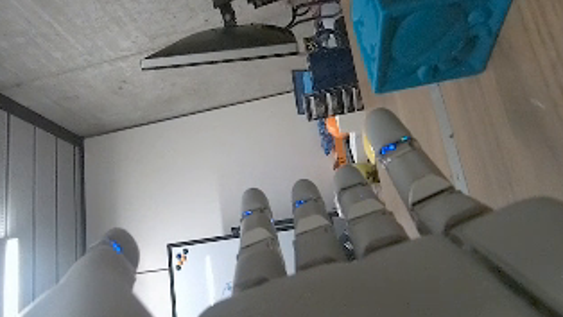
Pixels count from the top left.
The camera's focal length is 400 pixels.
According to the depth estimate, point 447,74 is 0.2 m from the camera.
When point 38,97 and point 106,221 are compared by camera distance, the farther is point 106,221.
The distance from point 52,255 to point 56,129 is 0.7 m.
